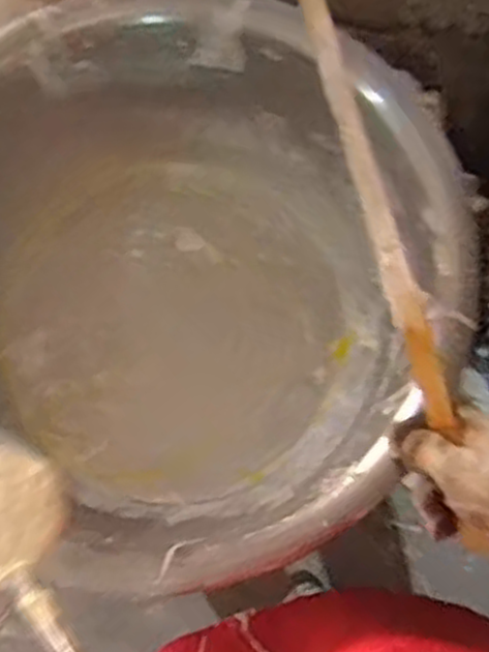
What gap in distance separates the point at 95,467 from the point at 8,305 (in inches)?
7.21

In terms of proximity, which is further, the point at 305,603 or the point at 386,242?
the point at 305,603

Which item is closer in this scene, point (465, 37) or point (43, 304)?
point (43, 304)

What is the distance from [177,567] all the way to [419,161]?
1.256 feet

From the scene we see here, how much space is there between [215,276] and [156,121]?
16.4cm

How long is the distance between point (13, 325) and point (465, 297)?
43.0 centimetres

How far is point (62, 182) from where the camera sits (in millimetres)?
803

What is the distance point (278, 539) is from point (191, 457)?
0.217 meters

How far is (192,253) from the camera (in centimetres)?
84.3

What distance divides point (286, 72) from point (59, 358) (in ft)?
1.166

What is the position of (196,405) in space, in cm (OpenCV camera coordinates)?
(-4.9, 8.2, 81.4)

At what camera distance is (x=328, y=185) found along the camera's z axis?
0.820 m

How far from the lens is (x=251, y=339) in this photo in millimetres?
834

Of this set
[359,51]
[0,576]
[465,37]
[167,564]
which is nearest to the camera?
[0,576]

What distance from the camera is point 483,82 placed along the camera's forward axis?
110.2cm

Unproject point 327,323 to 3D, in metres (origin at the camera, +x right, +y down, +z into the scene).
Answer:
(0.082, -0.001, 0.816)

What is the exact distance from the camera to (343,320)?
80.9 centimetres

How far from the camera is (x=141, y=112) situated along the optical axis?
2.644 ft

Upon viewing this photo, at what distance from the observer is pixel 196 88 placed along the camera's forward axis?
0.807m

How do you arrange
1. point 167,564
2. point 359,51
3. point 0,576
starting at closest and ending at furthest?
point 0,576, point 167,564, point 359,51

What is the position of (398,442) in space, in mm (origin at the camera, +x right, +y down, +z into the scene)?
(112, 86, 588)

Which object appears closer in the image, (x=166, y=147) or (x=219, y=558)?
(x=219, y=558)

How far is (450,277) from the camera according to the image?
25.39 inches
